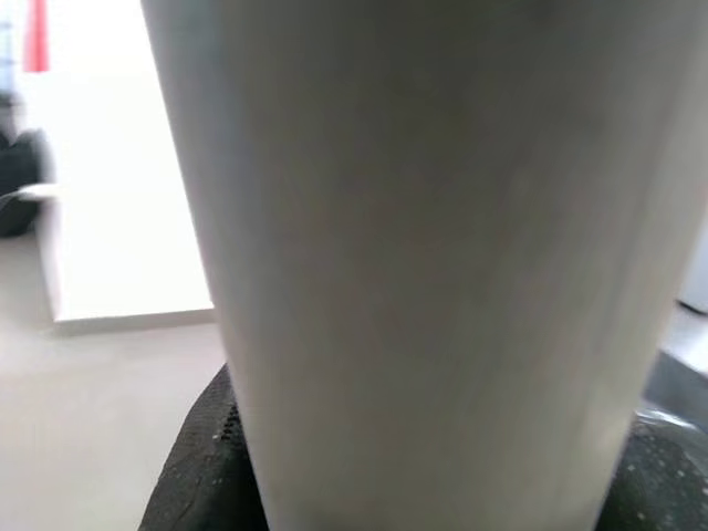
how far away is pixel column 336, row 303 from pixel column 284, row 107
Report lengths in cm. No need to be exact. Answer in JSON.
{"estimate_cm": 2}

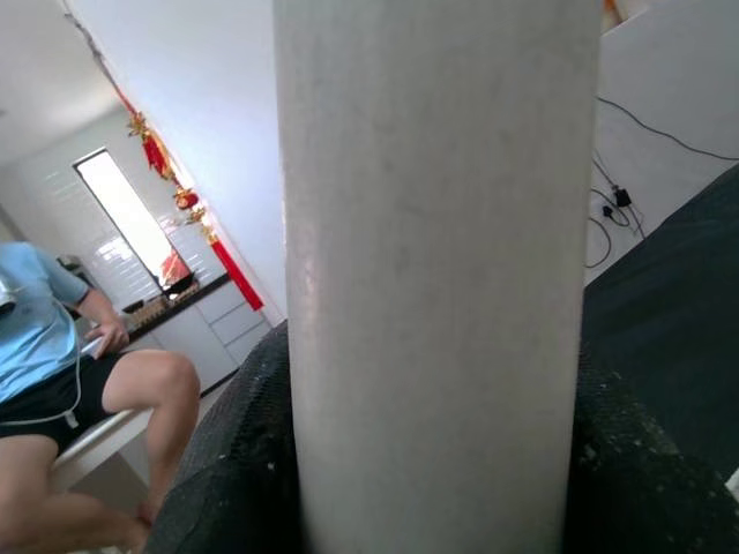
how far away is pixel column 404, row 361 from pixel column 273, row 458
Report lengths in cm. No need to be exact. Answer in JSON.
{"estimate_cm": 2}

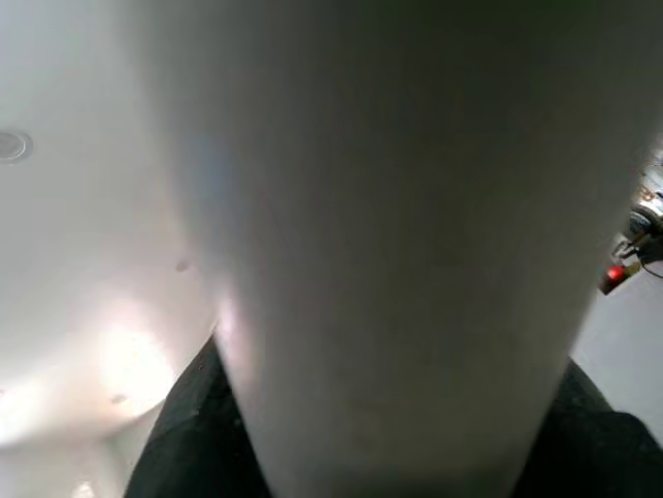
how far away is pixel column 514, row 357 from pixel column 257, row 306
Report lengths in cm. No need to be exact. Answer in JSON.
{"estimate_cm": 4}

